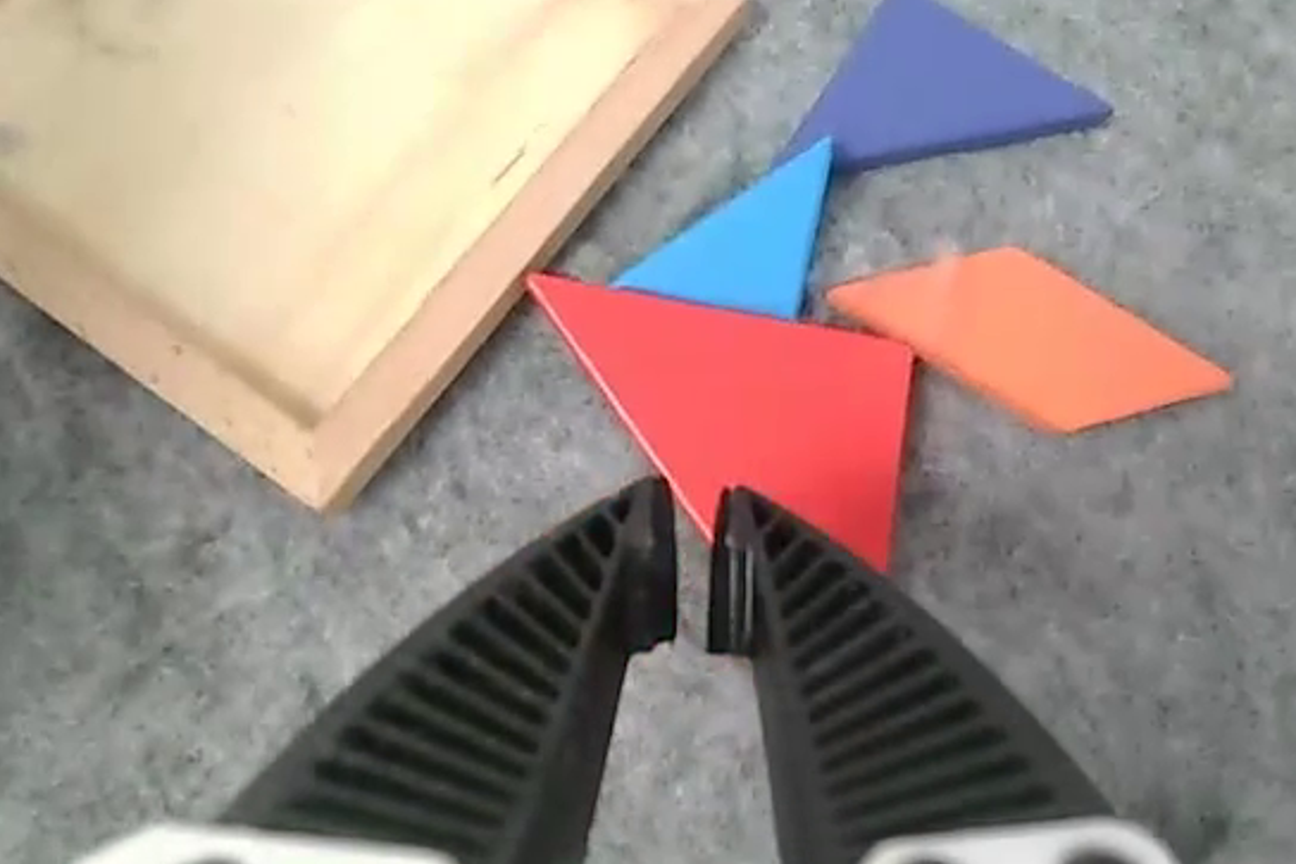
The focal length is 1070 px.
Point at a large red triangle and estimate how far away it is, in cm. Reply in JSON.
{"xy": [749, 403], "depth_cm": 18.2}
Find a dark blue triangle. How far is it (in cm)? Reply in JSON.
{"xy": [949, 94], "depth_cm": 20.3}
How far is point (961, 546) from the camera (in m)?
0.188
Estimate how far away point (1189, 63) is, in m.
0.218
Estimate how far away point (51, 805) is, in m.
0.166
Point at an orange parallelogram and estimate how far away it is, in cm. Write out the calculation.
Pixel: (1027, 336)
Endpoints: (994, 398), (1066, 275)
Size in the image = √((1066 - 994)² + (398 - 275)²) = 143 px
Actual size ≈ 2.6 cm
Distance = focal length · actual size / size in the image = 1070 · 2.6 / 143 = 19.5 cm
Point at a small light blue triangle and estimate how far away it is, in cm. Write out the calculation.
Pixel: (734, 248)
Endpoints: (718, 208), (793, 318)
Size in the image = √((793 - 718)² + (318 - 208)²) = 133 px
Actual size ≈ 2.4 cm
Distance = focal length · actual size / size in the image = 1070 · 2.4 / 133 = 19.3 cm
